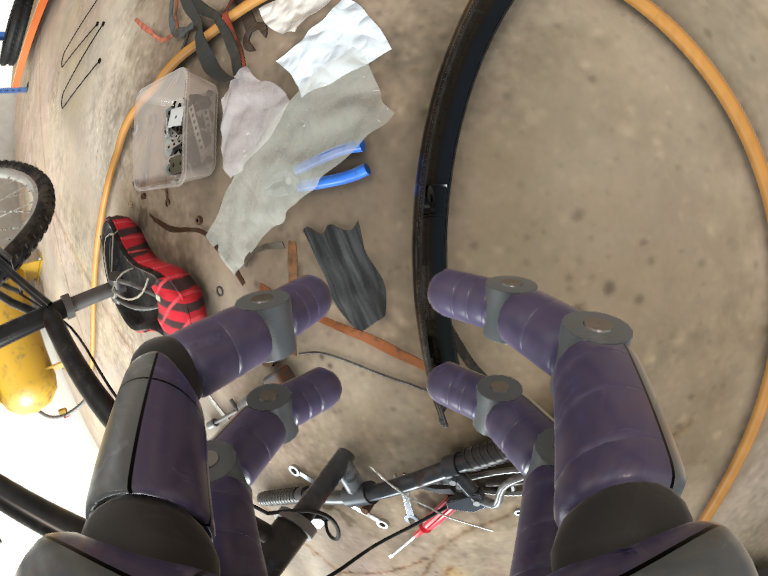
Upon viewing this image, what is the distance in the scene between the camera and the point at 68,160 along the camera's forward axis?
2.186ft

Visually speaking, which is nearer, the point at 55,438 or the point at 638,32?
the point at 638,32

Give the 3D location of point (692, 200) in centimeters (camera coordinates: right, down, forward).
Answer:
(25.0, -7.1, 20.7)

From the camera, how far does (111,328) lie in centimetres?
69.6

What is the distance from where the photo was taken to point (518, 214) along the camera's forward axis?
10.87 inches

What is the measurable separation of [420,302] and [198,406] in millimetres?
211

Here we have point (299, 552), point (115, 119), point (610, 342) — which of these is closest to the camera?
point (610, 342)

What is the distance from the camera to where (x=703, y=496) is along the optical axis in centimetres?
23.8

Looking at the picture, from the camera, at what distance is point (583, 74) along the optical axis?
0.724ft

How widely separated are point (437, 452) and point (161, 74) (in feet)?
2.108

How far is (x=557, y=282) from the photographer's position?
275 millimetres

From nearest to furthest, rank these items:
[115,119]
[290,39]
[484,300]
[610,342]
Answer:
[610,342], [484,300], [290,39], [115,119]

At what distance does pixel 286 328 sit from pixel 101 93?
84.0 centimetres

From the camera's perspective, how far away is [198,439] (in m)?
0.060

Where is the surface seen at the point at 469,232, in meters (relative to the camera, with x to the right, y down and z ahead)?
(0.073, -0.048, 0.298)

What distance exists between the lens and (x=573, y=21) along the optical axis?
20.9 cm

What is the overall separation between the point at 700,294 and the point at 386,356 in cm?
31.0

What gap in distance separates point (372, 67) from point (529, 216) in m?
0.200

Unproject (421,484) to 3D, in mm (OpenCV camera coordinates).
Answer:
(41, 213, 345)

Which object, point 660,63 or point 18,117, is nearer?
point 660,63

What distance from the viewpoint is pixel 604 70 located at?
212mm

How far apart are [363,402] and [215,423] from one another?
0.321 metres

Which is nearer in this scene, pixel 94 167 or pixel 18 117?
pixel 94 167
